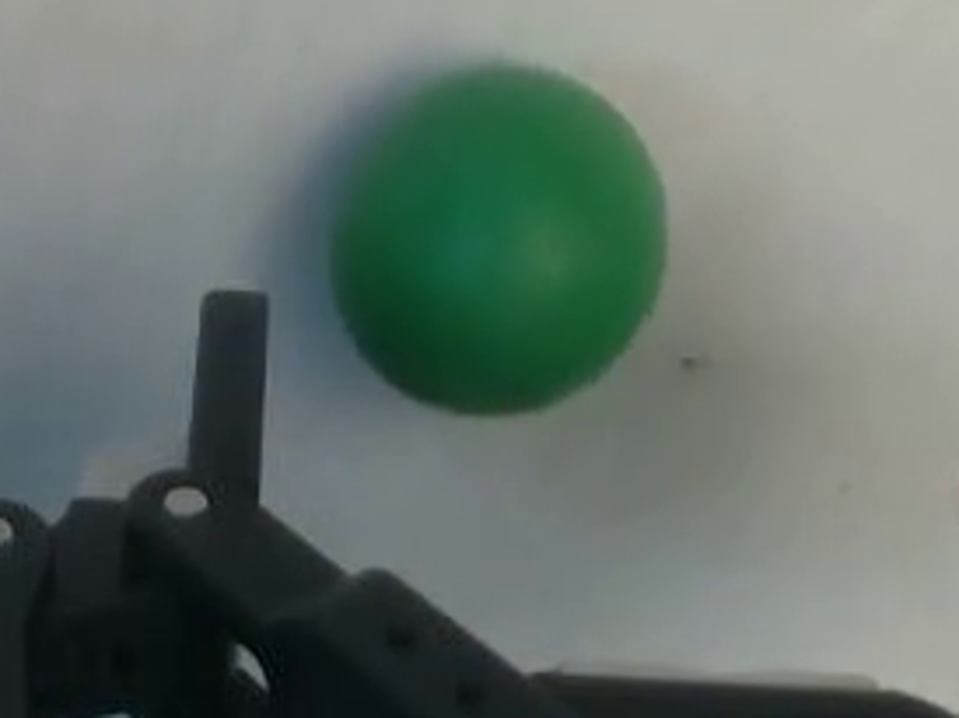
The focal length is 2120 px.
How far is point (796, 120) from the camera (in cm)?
28.7
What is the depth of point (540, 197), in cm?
25.2
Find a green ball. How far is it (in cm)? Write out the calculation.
Position in the image: (495, 264)
Endpoints: (498, 68), (498, 411)
Span in the image = 411 - 68 = 343 px
Real span ≈ 4.2 cm
Distance = focal length * real span / span in the image = 2120 * 4.2 / 343 = 26.0 cm
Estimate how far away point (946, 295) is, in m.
0.306
